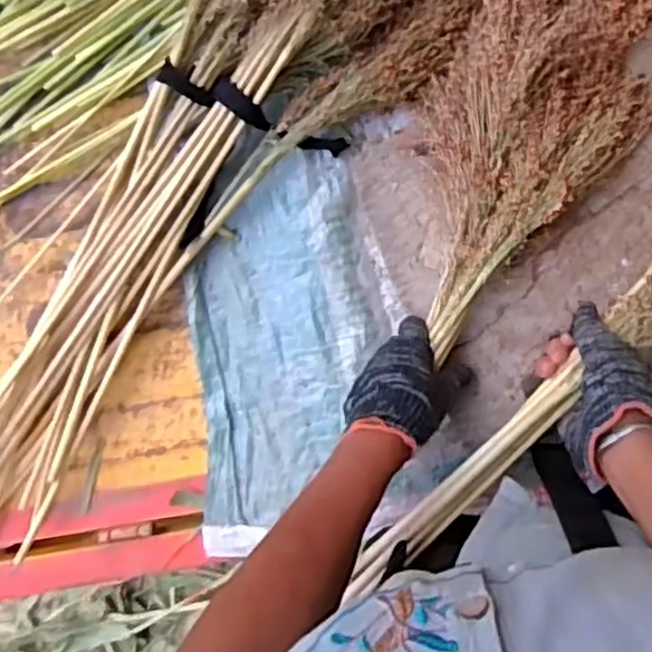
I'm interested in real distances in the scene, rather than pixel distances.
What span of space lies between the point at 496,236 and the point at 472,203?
3.7 centimetres

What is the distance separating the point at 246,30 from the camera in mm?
654

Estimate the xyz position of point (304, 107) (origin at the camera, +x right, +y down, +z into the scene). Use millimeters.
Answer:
(-21, -217, 681)

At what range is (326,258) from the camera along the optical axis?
727 millimetres

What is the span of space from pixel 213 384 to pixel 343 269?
0.598 feet

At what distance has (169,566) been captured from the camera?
83.2cm

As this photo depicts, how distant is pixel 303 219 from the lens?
0.728 m

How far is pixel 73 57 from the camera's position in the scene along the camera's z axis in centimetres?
74.8

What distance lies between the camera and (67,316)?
0.767 m

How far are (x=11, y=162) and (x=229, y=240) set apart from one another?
262 mm

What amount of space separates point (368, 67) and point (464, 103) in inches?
3.93

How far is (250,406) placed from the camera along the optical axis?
78.4 cm

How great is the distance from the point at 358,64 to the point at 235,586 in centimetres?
44.4

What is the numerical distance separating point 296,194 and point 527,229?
0.249 metres

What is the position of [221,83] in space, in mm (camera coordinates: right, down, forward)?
(-101, -239, 678)

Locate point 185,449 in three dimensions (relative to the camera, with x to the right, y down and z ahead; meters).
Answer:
(-0.143, 0.117, 0.819)

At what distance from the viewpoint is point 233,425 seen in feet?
2.592

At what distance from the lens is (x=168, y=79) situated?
26.58 inches
